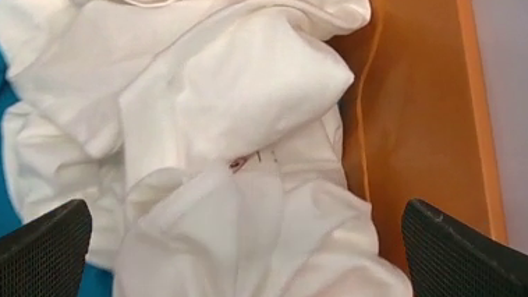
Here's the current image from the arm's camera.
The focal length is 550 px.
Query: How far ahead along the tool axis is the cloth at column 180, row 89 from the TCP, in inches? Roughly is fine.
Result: 4in.
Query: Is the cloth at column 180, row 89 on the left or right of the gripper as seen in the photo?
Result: Left.
